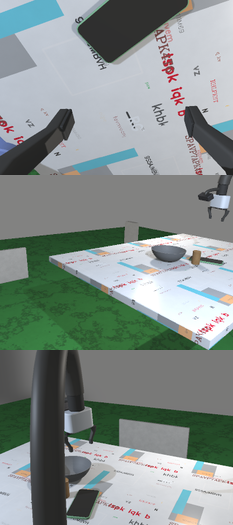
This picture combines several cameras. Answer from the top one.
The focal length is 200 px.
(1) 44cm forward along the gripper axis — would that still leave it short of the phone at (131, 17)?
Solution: no
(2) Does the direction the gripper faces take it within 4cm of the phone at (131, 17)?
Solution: yes
